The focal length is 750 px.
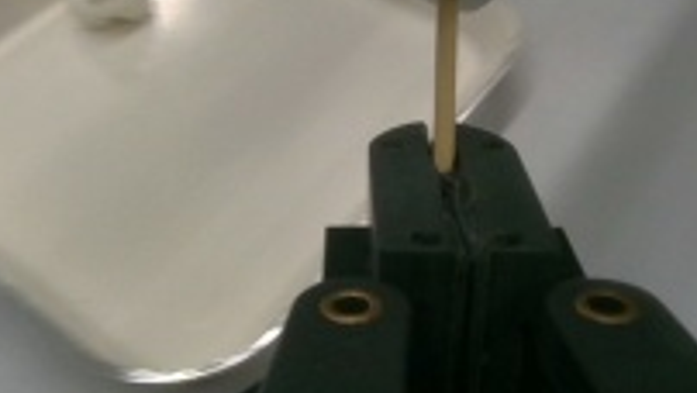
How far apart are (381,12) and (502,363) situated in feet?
0.57

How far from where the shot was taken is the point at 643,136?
0.675ft

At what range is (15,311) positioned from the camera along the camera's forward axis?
0.18 m

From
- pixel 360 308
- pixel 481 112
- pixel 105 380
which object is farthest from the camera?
pixel 481 112

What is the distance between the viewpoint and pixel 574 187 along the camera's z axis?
7.74 inches

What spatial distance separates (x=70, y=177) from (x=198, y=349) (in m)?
0.06

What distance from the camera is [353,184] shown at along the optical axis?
19.7 cm

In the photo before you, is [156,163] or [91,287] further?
[156,163]

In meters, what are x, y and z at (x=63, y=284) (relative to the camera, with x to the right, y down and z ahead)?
(-0.069, 0.021, 0.182)

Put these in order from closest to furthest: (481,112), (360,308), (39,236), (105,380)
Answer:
(360,308)
(105,380)
(39,236)
(481,112)

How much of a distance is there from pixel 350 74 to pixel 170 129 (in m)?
0.05

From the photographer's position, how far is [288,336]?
6.9cm

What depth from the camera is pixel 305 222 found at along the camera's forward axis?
0.626 feet

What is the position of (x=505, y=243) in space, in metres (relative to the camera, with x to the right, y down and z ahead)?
(0.017, 0.005, 0.081)

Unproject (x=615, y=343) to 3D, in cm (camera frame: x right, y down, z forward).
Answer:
(2.3, 1.3, 6.6)

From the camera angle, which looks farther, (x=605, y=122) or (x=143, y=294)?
(x=605, y=122)

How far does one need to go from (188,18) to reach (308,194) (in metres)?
0.08

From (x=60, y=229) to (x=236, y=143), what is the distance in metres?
0.05

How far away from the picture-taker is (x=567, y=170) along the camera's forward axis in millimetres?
200

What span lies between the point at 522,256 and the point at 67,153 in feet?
0.53

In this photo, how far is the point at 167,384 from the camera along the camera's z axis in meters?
0.15

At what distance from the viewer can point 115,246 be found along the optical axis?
0.616ft
